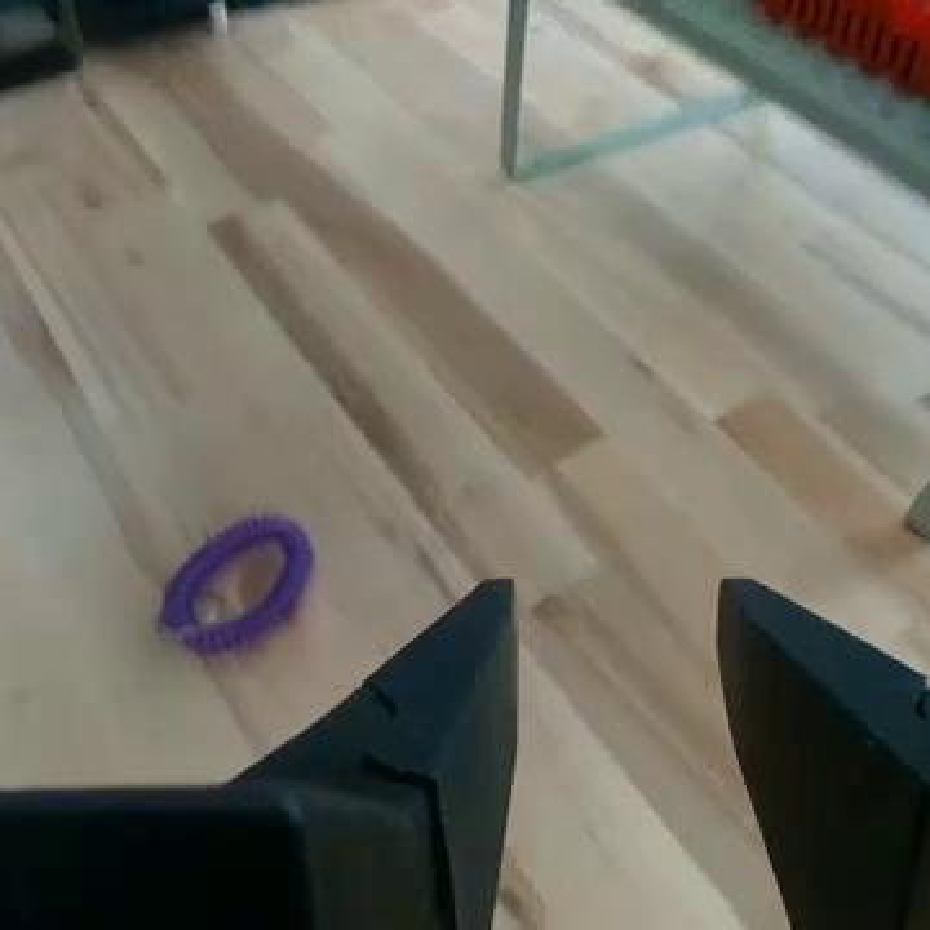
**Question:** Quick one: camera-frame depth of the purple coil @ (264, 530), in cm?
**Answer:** 31.0 cm

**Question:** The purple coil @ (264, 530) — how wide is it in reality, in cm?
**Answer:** 5.6 cm

